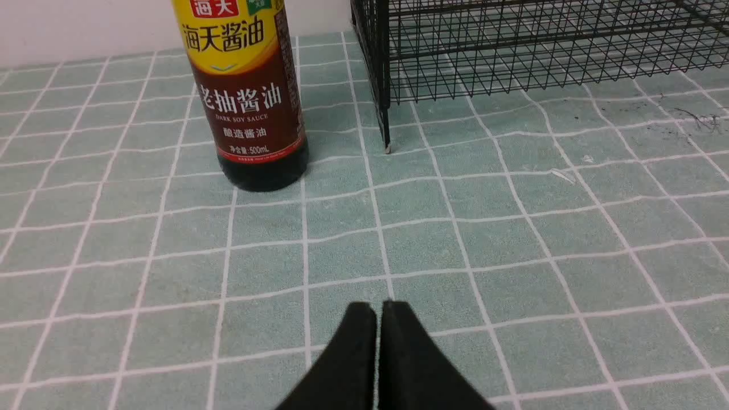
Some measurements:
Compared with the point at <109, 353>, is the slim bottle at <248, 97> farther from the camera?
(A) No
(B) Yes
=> (B) Yes
